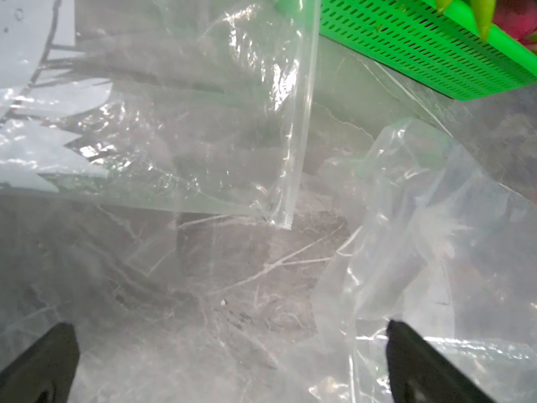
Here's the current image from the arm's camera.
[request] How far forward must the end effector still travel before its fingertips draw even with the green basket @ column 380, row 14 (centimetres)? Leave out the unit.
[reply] 21.9
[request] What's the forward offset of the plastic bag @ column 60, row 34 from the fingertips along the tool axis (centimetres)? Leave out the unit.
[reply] 5.5
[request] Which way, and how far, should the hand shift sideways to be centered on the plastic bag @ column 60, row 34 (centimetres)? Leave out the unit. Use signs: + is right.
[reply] -6.1
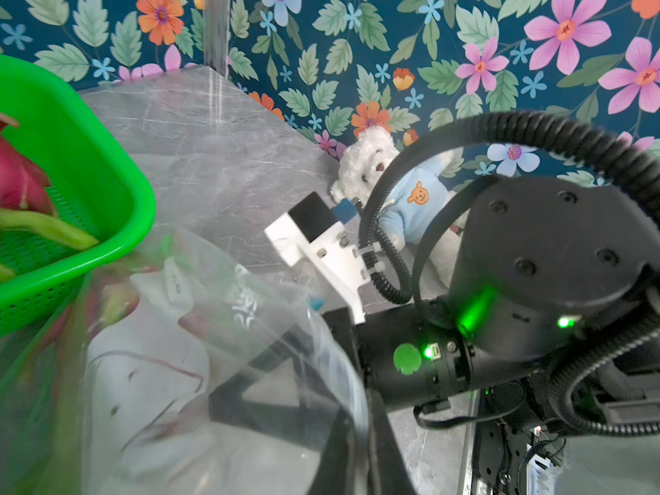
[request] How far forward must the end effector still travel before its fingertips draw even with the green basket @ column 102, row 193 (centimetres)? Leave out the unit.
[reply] 22.8
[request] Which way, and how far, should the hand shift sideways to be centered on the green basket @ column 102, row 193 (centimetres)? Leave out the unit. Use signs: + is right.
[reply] -28.3
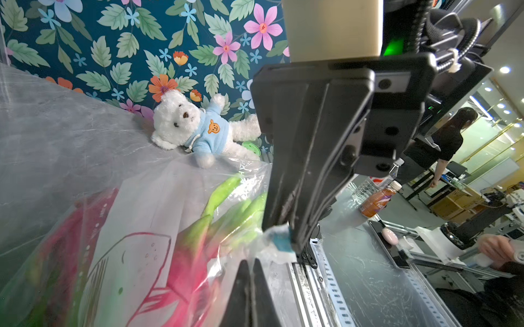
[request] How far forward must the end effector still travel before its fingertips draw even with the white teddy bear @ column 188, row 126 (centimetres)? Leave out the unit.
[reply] 39.1
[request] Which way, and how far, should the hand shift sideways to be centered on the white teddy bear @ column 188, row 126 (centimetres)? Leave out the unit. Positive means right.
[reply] -16.4
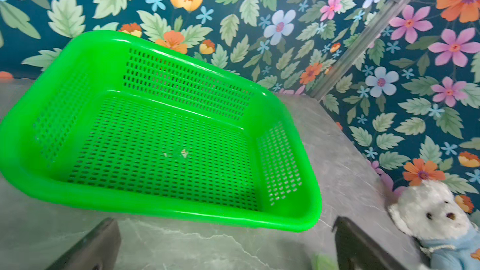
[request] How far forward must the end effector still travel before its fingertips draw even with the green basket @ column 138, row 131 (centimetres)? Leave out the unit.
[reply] 24.4
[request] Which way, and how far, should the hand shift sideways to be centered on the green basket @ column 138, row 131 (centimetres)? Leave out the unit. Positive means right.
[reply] -15.1
